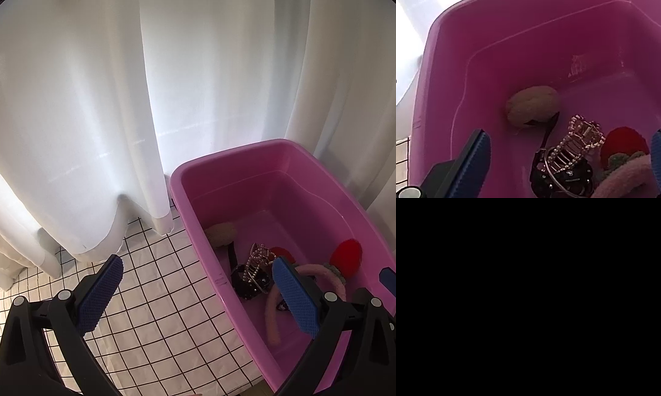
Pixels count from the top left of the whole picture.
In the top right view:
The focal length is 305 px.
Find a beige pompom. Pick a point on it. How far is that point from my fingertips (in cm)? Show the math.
Where the fingertips would meet: at (572, 149), depth ≈ 12.9 cm
Beige pompom: at (532, 103), depth ≈ 34.1 cm
Forward = object depth − fingertip depth = 34.1 − 12.9 = 21.2 cm
Right of the fingertips ≈ -4.4 cm
Down from the fingertips ≈ 0.7 cm
Total distance = √(forward² + right² + down²) = √(21.2² + (-4.4)² + 0.7²) = 21.7 cm
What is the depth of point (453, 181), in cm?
8.3
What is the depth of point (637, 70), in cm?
36.2
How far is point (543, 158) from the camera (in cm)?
28.1
